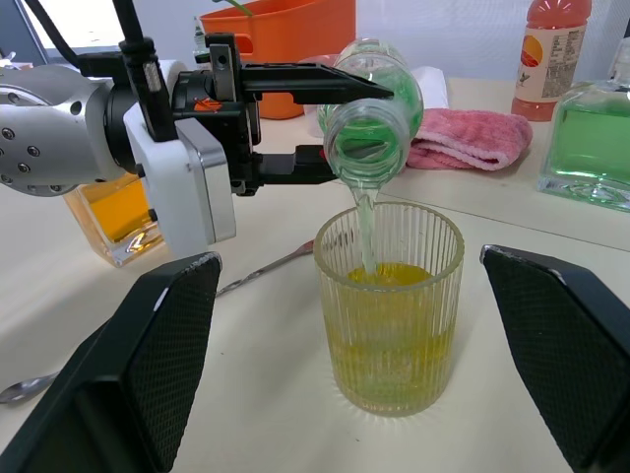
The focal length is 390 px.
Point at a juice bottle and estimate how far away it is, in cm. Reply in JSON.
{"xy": [556, 22], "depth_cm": 42.1}
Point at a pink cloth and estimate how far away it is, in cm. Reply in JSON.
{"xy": [456, 138], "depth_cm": 39.8}
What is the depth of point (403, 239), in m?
0.205
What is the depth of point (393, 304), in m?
0.157
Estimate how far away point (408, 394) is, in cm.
19.2
